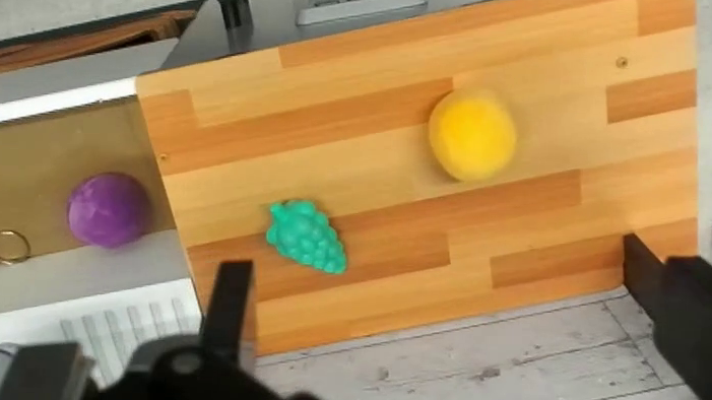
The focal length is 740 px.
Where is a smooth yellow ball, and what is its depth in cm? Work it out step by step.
Location: (469, 128)
Endpoints: (456, 92), (488, 177)
Size in the image = sqrt((488 - 456)^2 + (177 - 92)^2) = 91 px
Physical size: about 6.3 cm
Distance = focal length * physical size / size in the image = 740 * 6.3 / 91 = 51.2 cm
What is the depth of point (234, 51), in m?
0.55
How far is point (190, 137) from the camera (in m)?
0.54
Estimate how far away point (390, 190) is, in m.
0.57
